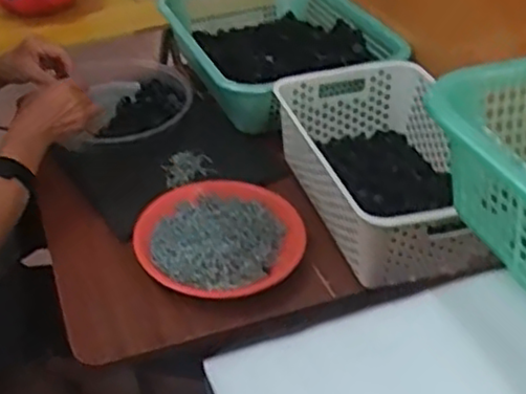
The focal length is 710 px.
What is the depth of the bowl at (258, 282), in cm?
83.2
